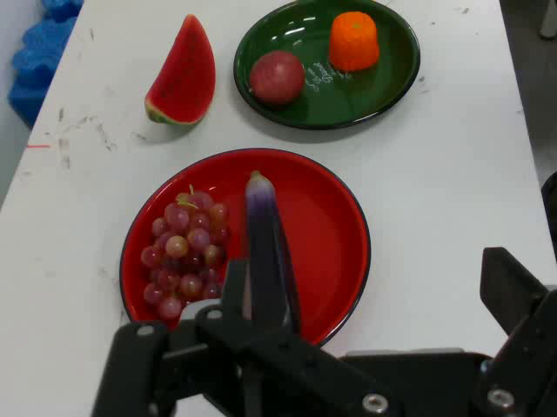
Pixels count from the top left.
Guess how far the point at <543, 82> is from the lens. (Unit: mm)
1407 mm
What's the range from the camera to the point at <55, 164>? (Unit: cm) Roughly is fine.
62 cm
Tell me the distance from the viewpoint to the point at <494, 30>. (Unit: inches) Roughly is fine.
26 in
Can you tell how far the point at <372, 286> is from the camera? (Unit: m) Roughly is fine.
0.49 m
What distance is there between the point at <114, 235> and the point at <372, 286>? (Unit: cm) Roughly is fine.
27 cm
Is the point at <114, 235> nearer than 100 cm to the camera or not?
Yep
